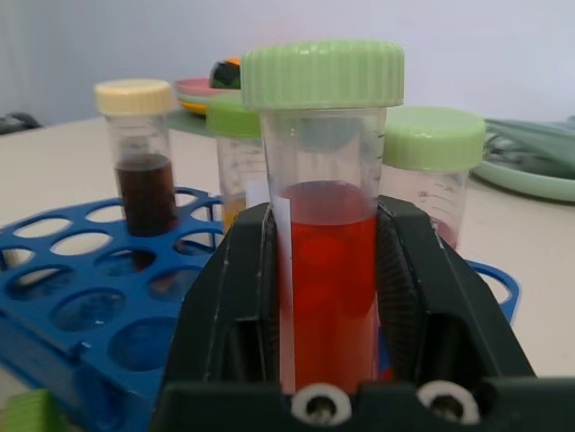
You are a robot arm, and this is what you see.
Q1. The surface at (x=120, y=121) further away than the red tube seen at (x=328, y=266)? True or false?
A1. true

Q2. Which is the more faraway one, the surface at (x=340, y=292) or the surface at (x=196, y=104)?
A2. the surface at (x=196, y=104)

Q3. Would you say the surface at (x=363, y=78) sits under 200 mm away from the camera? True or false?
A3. true

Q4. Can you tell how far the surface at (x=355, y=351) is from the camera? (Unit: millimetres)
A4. 101 mm

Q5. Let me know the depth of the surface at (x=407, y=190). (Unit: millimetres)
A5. 126 mm

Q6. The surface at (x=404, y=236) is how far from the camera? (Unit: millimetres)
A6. 83 mm

